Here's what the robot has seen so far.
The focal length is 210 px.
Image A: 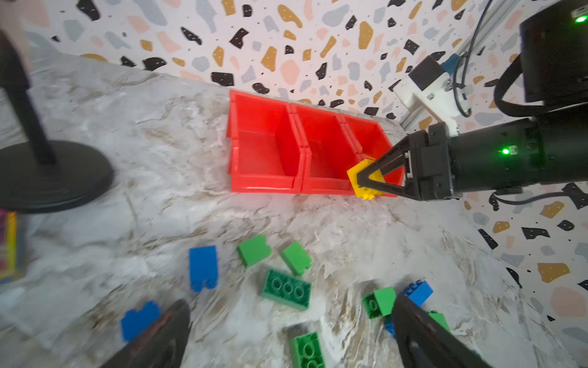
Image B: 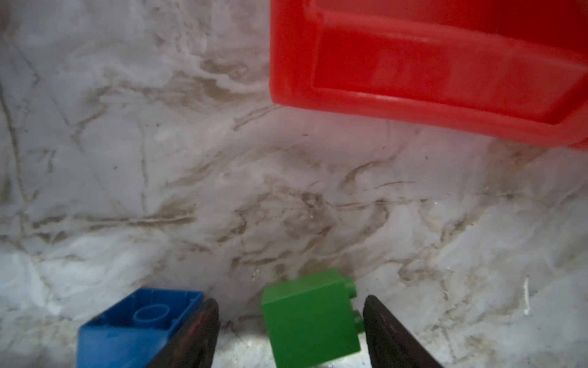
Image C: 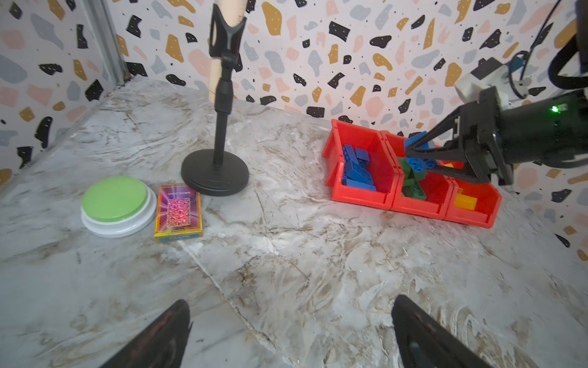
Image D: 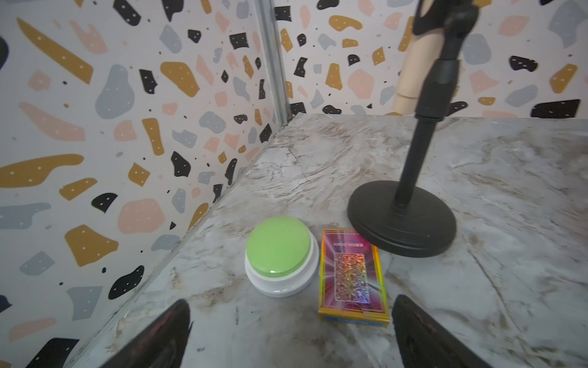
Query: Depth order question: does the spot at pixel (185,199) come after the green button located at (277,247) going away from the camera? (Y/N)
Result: Y
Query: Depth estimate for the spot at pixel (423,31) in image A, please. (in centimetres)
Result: 55.4
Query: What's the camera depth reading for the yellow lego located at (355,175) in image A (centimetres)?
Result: 28.4
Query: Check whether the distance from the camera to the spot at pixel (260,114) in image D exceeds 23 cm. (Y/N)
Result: Y
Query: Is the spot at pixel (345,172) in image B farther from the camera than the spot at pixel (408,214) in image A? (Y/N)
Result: N
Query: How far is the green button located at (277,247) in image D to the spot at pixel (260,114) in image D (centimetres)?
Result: 38.0
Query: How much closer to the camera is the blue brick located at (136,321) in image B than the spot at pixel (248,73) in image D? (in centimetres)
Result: 37.0
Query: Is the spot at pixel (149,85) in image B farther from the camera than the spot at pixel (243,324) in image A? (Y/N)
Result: N
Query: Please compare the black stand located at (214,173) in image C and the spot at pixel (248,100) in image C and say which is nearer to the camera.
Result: black stand located at (214,173) in image C
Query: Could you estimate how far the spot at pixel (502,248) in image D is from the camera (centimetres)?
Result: 21.1
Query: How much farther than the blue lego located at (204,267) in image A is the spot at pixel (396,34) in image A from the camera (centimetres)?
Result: 30.2
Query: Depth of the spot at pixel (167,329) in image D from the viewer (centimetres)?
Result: 7.7
